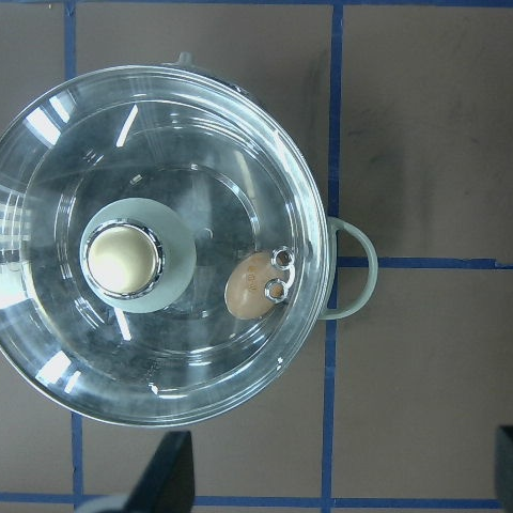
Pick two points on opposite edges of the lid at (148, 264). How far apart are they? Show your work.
Actual size: about 23.6 cm
Opposite edges: (148, 66), (148, 424)
Size in the image = 424 - 66 = 358 px
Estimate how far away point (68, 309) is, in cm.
36.5
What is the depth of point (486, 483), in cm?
48.0
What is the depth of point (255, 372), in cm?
33.8
